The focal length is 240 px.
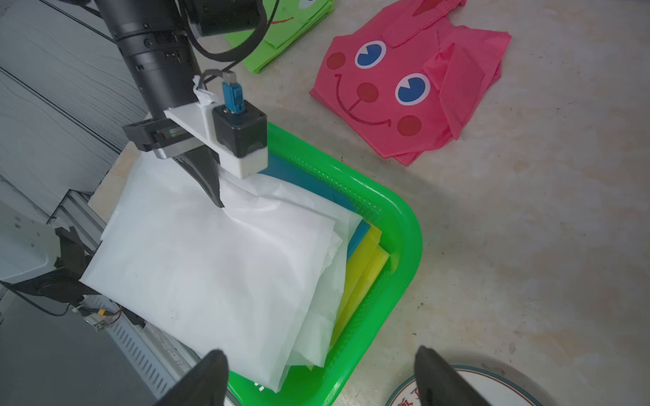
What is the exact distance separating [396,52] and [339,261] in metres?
0.35

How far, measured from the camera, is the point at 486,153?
333 mm

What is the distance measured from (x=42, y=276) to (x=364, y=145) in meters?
0.50

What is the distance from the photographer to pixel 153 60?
0.652 feet

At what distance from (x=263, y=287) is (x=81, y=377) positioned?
44.6 centimetres

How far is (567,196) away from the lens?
0.29 metres

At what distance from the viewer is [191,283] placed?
9.54 inches

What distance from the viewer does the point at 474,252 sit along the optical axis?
302 mm

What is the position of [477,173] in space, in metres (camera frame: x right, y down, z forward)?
(0.210, -0.037, 0.329)

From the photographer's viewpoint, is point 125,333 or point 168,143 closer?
point 168,143

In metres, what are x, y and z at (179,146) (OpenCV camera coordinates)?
(-0.134, -0.047, 0.218)

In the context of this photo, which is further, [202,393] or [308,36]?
[308,36]

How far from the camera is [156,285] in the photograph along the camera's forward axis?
9.74 inches

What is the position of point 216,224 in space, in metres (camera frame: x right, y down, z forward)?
(-0.121, 0.023, 0.261)

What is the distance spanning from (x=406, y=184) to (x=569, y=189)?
0.19 meters

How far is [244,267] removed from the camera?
0.24 metres

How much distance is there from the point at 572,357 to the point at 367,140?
1.130 feet

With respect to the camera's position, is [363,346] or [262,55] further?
[262,55]

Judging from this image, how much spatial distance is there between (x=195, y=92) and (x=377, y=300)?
0.804 ft

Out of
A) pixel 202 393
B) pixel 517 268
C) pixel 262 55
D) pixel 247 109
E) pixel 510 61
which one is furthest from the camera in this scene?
pixel 262 55

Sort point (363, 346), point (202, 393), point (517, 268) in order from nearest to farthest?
point (202, 393)
point (363, 346)
point (517, 268)

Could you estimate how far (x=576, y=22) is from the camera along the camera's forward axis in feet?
1.17

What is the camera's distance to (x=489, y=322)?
27.5 cm
